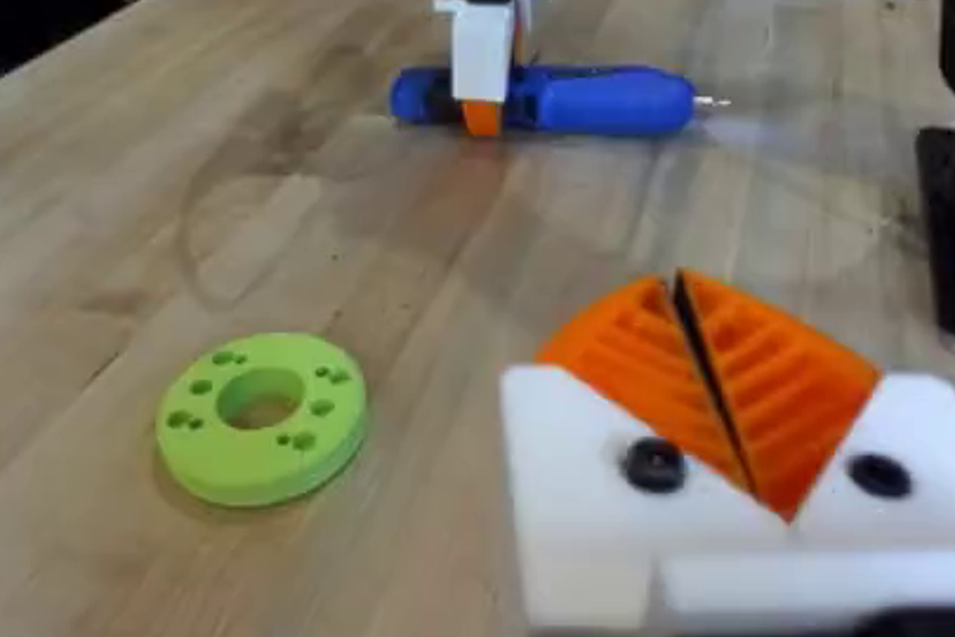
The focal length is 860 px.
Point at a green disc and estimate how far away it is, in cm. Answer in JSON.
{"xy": [265, 404], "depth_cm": 38.8}
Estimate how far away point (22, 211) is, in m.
0.542
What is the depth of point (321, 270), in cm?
47.6
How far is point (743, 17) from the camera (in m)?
0.743
